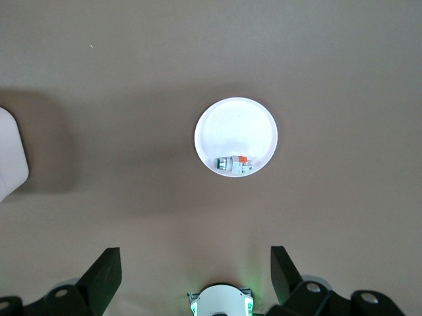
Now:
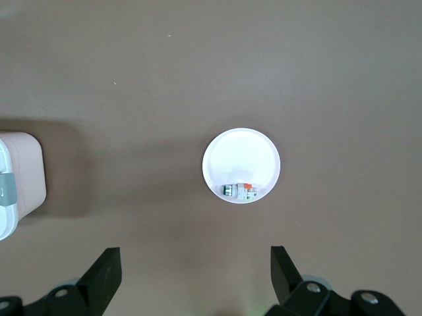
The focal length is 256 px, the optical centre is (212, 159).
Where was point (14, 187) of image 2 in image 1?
out of view
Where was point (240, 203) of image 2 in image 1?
[235, 176]
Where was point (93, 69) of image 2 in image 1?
[64, 28]
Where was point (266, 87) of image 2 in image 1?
[264, 50]
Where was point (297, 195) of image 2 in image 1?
[294, 168]
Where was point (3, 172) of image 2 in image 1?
out of view
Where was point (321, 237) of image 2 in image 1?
[316, 208]
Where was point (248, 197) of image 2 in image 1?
[243, 171]
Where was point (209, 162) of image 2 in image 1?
[201, 135]
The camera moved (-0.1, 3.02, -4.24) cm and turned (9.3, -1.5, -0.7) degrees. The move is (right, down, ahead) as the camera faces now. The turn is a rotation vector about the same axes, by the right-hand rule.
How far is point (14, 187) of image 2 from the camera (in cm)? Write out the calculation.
Match in image 1: out of view, so can't triangulate
Estimated depth ≈ 50.4 cm
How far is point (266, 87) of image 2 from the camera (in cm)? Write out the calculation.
Match in image 1: (264, 50)
Lens distortion: small
With the camera's turn undone = (264, 50) rotated by (-9.3, 1.5, 0.7) degrees = (269, 96)
Disparity in y = 96 − 87 = 9 px, too small to triangulate
Estimated depth ≈ 58.5 cm
